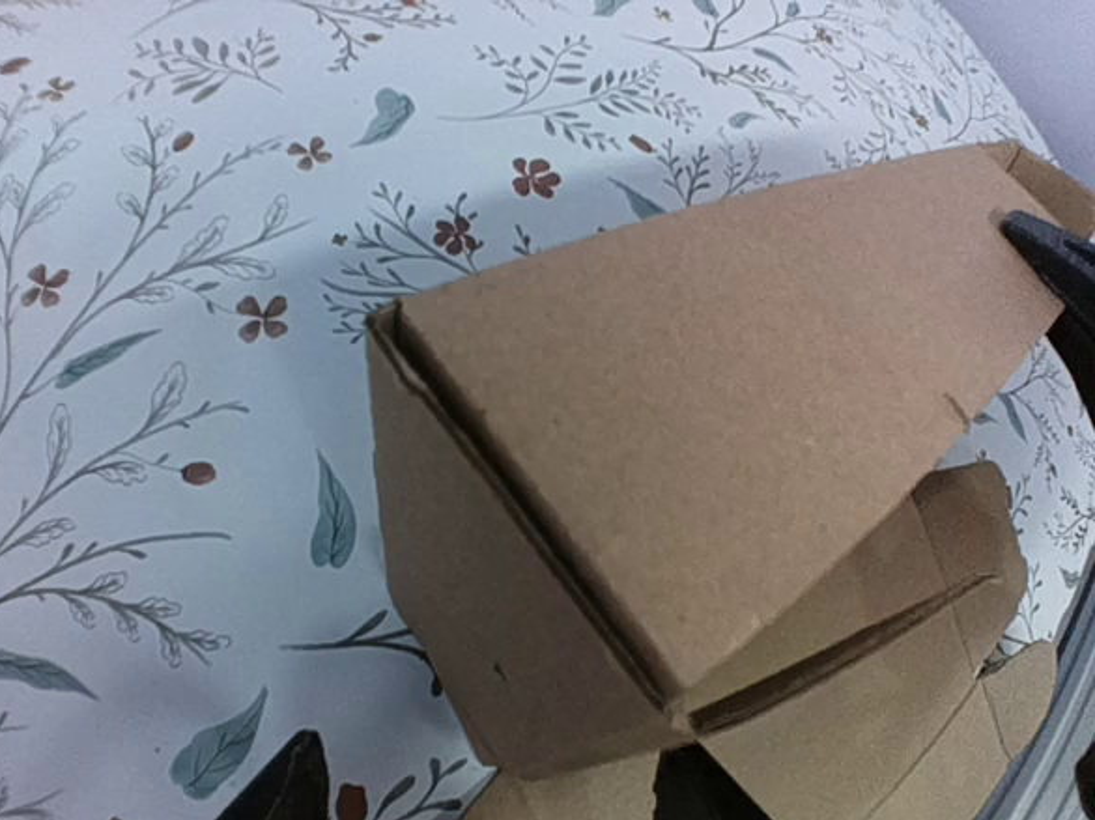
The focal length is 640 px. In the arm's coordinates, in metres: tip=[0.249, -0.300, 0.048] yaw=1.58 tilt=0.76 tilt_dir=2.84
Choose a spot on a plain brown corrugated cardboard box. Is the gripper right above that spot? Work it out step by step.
Plain brown corrugated cardboard box: at (653, 424)
Spot straight below the gripper: (436, 722)
Offset right in the picture ≈ 0.003 m
Offset up in the picture ≈ 0.044 m
Picture right, in the arm's axes = (cos(yaw), sin(yaw)) = (cos(1.58), sin(1.58)) = (-0.009, 1.000)
Picture up, in the arm's axes = (-sin(yaw), cos(yaw)) = (-1.000, -0.009)
Move = offset right × picture right + offset up × picture up = 0.003 × (-0.009, 1.000) + 0.044 × (-1.000, -0.009) = (-0.044, 0.003) m
Goal = tip + move = (0.249, -0.300) + (-0.044, 0.003) = (0.205, -0.297) m
Distance to move = √((-0.044)² + 0.003²) = 0.044 m
Lined up (within 0.02 m)? 0.044 ≥ 0.02, so no
